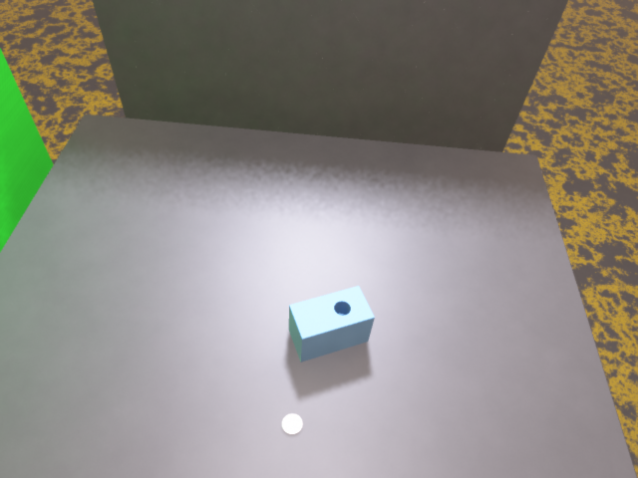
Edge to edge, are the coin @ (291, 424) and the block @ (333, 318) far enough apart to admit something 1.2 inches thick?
yes
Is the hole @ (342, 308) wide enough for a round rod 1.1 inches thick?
no
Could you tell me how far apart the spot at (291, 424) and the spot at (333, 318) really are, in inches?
4.5
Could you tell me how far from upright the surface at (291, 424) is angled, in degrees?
90
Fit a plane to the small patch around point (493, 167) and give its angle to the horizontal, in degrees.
0
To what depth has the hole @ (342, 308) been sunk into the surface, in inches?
1.0
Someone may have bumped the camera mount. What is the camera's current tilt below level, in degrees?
50
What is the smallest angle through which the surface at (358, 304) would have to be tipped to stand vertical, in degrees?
90
